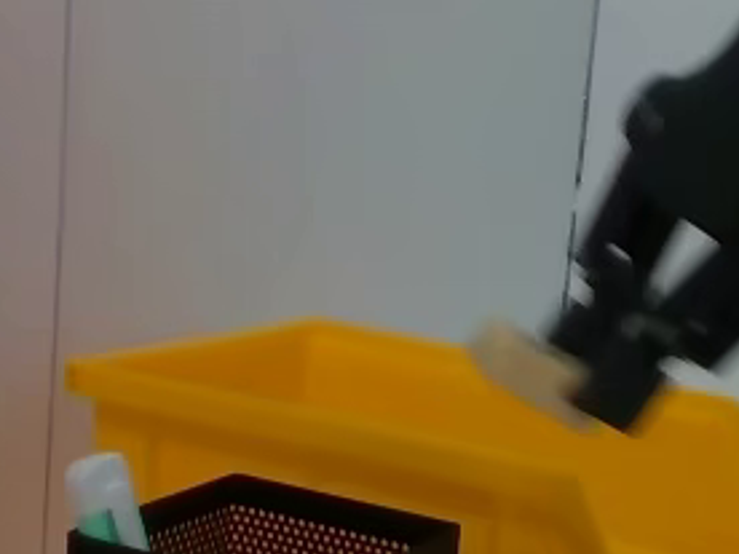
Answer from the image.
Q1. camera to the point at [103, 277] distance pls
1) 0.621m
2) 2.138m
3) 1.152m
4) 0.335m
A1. 1)

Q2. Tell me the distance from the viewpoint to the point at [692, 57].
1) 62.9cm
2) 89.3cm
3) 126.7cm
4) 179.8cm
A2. 2)

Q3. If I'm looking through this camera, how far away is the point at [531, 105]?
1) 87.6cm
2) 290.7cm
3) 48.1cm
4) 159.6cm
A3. 1)

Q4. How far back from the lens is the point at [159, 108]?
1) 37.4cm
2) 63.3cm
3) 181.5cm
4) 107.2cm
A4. 2)

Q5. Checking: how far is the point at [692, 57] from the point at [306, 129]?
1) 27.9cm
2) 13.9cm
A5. 1)

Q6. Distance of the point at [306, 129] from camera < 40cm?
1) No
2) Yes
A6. 1)

